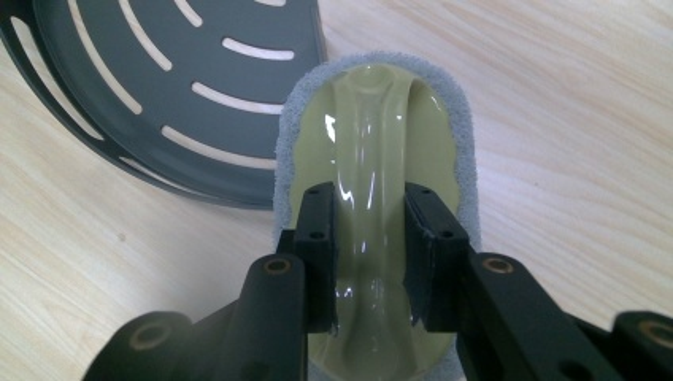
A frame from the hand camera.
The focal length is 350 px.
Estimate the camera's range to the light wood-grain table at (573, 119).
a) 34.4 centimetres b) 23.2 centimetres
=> b)
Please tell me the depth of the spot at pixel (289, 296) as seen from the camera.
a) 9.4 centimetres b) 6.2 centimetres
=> b)
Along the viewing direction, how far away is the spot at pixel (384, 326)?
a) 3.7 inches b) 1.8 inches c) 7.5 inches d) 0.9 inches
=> a)
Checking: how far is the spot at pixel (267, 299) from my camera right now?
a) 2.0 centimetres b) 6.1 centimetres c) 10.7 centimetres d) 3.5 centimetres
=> b)
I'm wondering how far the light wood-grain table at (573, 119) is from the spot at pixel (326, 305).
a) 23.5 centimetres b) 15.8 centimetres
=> a)
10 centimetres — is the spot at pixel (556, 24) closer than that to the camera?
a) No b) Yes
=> a)
